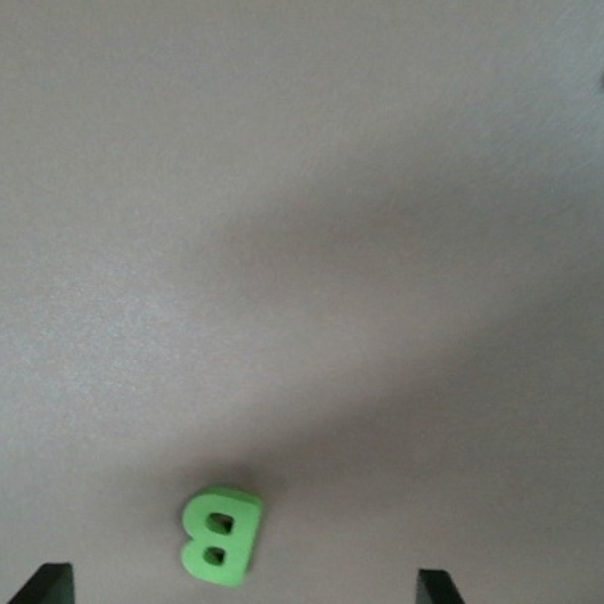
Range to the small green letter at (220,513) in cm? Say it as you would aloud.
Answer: twenty-two centimetres
